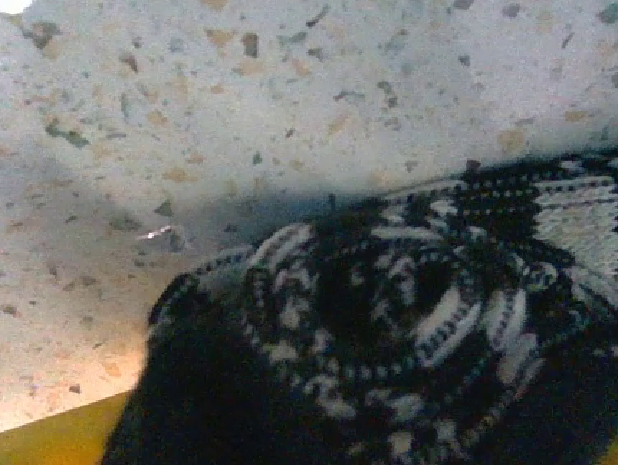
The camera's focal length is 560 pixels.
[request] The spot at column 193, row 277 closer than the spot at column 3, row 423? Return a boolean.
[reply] true
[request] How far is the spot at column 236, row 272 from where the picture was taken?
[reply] The z-distance from the camera to the spot at column 236, row 272 is 0.08 meters.
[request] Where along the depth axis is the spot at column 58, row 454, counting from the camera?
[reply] From the lens, the spot at column 58, row 454 is about 0.07 meters away.
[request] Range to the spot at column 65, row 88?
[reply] The spot at column 65, row 88 is at a depth of 0.07 meters.
